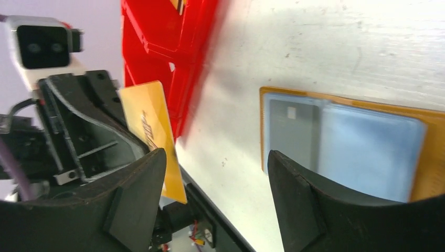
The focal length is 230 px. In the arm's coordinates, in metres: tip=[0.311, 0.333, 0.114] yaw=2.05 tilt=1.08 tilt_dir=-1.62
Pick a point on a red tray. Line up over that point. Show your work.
Red tray: pixel (157, 47)
Where the gripper would land: (311, 123)
Gap right in the image ≈ -0.206 m
Gap up in the image ≈ 0.050 m
Image right, in the arm's axes = (cos(yaw), sin(yaw)) = (cos(2.05), sin(2.05)) = (-0.461, 0.887)
Image up, in the arm's axes = (-sin(yaw), cos(yaw)) = (-0.887, -0.461)
Move = gap right × image right + gap up × image up = -0.206 × (-0.461, 0.887) + 0.050 × (-0.887, -0.461) = (0.051, -0.206) m
Goal = tip + move = (0.311, 0.333) + (0.051, -0.206) = (0.362, 0.127) m
Length of the move = √(0.051² + (-0.206)²) = 0.212 m
Lined up before moving (within 0.02 m)? 0.212 ≥ 0.02, so no
